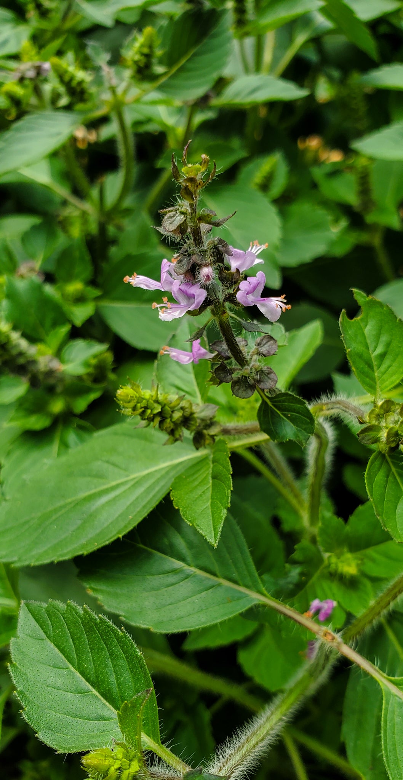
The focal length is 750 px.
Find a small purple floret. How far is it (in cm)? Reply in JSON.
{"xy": [187, 355], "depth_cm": 13.4}
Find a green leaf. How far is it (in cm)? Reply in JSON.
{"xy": [174, 576], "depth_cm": 14.5}
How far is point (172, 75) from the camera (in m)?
0.196
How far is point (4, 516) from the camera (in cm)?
15.2
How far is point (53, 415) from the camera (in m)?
0.185
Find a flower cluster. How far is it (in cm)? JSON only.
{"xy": [212, 286], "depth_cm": 11.4}
